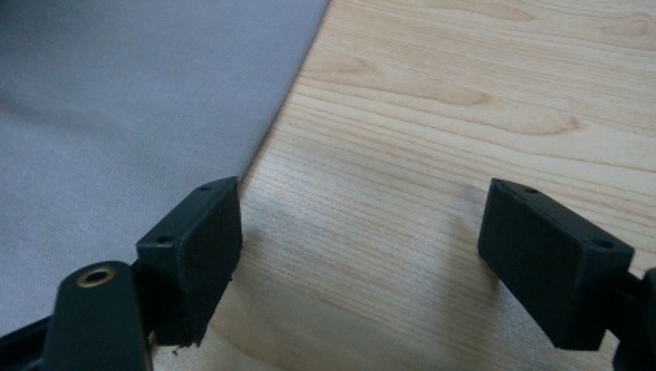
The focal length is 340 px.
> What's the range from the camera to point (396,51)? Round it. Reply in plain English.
I'd estimate 14 centimetres.
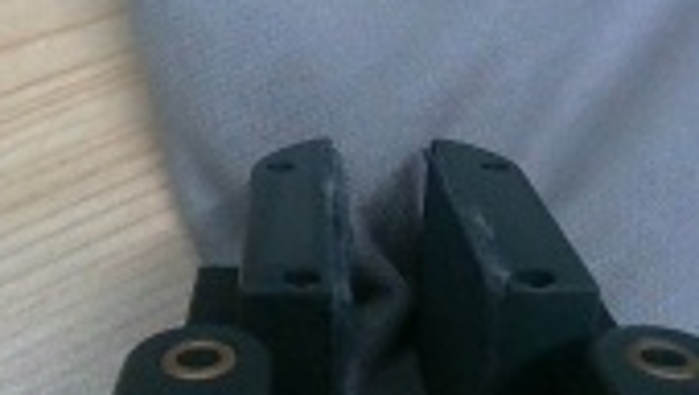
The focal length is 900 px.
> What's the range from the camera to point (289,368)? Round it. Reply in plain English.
I'd estimate 8 centimetres.
